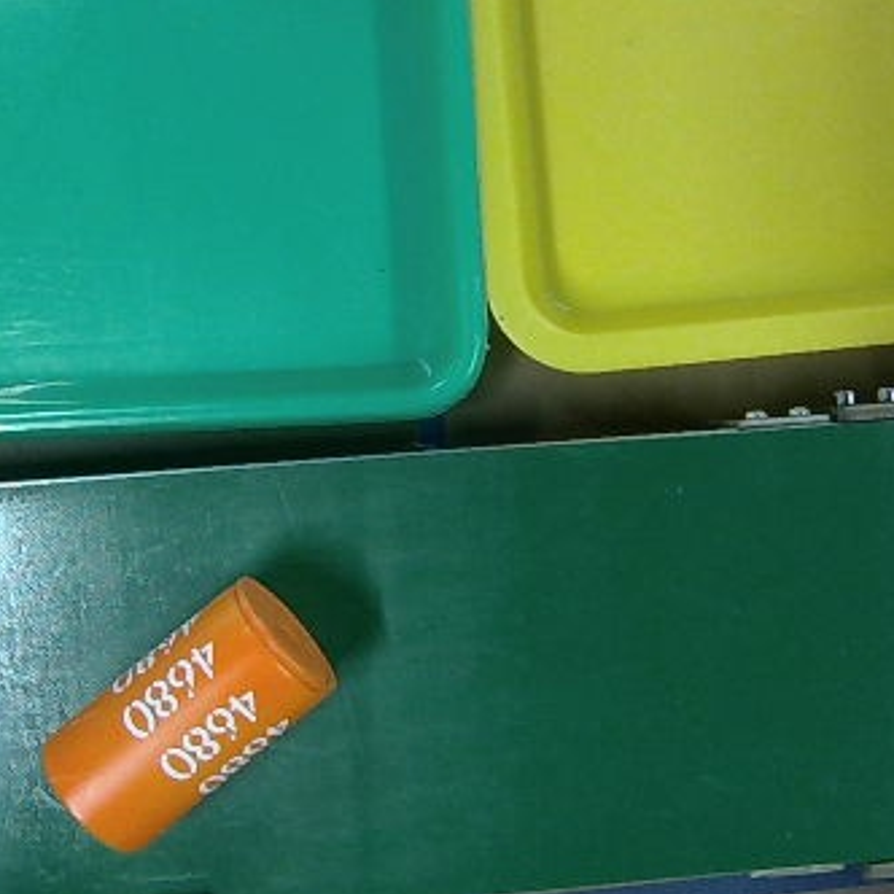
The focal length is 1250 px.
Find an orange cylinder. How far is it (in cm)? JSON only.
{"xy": [227, 685], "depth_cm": 37.9}
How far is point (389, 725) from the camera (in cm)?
41.2
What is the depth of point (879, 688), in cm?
42.2
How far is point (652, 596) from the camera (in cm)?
41.6
